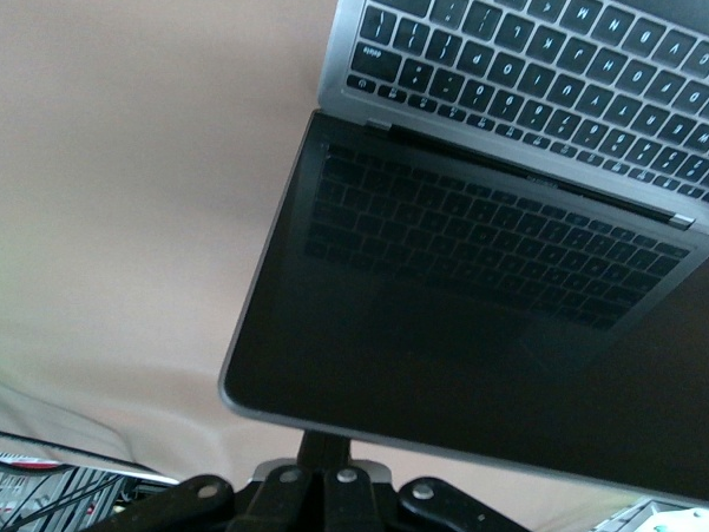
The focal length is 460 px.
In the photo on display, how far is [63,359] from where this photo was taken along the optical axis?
437mm

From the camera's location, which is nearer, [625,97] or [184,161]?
[625,97]

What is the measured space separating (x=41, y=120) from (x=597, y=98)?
343 millimetres

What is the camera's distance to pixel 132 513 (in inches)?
3.96

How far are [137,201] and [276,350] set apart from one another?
0.776 ft

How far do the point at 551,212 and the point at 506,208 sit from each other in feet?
0.108

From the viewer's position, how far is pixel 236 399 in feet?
0.415

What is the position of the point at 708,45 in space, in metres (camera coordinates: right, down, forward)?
(0.191, -0.119, 0.244)

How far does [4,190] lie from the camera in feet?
1.067

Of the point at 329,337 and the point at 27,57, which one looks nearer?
the point at 329,337

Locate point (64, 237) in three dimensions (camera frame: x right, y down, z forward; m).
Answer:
(-0.222, -0.022, 0.349)

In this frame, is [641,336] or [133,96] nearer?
[641,336]

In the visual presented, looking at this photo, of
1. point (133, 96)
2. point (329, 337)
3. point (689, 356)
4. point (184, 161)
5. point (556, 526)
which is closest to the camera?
point (329, 337)

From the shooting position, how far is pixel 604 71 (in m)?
0.253

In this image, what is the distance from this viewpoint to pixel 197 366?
17.08 inches

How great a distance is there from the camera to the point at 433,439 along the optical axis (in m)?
0.135

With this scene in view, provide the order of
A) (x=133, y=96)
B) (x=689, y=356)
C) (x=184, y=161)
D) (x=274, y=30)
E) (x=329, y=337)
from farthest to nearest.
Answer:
(x=184, y=161) → (x=133, y=96) → (x=274, y=30) → (x=689, y=356) → (x=329, y=337)

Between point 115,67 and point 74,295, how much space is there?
206 mm

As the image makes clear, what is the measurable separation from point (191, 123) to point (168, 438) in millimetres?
379

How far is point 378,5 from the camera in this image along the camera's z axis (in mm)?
239

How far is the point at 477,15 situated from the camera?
239 millimetres

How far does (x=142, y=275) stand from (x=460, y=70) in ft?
0.927

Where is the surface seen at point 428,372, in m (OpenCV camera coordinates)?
(0.025, 0.036, 0.154)
